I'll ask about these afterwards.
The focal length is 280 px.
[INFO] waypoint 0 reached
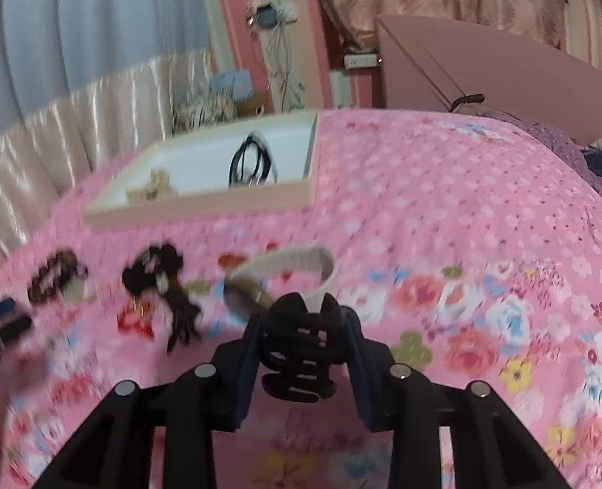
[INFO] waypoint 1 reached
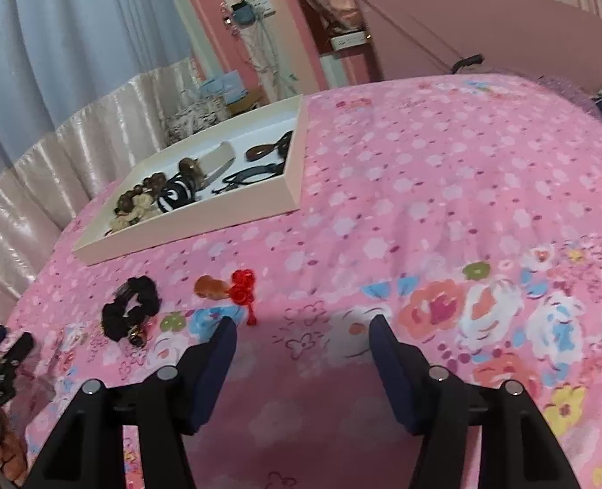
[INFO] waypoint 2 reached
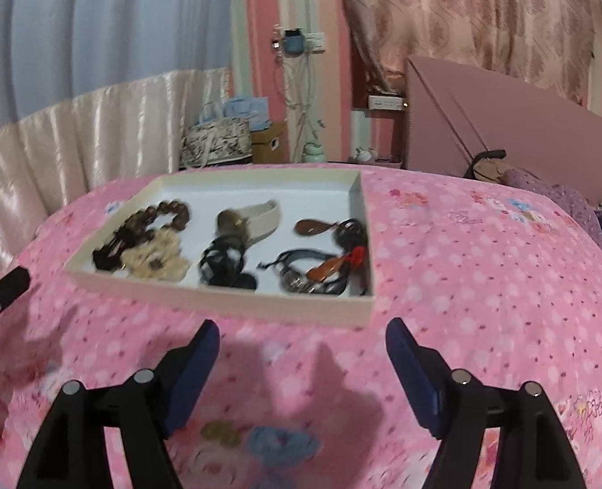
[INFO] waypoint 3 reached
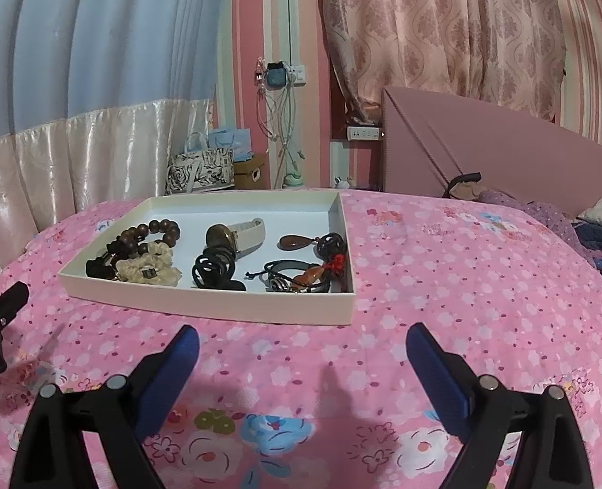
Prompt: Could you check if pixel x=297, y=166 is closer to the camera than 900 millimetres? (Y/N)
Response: N

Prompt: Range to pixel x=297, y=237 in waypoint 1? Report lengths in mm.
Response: 196 millimetres

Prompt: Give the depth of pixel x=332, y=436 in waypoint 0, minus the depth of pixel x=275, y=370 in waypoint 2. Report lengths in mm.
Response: -59 millimetres

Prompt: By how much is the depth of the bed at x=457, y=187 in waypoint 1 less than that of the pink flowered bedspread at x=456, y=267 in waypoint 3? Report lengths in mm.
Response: 97 millimetres

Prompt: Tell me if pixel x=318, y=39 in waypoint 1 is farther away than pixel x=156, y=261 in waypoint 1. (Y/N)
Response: Y

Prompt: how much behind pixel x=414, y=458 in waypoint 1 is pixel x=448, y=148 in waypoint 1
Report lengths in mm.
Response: 129 millimetres

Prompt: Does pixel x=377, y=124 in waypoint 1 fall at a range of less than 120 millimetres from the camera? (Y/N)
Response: N

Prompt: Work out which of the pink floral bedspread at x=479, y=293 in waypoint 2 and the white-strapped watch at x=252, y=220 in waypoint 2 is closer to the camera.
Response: The pink floral bedspread

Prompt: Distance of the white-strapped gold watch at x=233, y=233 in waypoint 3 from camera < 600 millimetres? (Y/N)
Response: Y

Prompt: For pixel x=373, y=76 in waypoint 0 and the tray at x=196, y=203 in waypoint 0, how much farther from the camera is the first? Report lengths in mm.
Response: 791 millimetres

